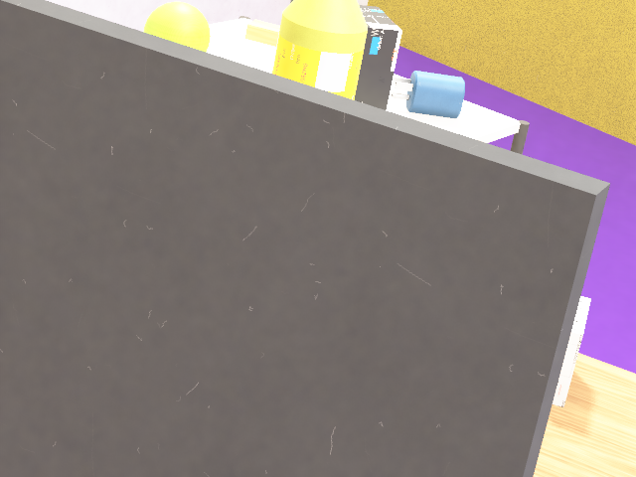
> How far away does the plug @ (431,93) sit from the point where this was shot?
About 1.38m
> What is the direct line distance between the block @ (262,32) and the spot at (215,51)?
About 0.07m
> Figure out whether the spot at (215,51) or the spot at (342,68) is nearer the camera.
The spot at (342,68)
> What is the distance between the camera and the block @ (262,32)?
About 1.50m
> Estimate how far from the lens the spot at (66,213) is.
About 0.78m
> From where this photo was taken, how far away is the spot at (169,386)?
About 0.78m
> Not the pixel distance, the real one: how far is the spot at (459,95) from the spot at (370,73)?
About 0.11m
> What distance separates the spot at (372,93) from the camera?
About 1.31m
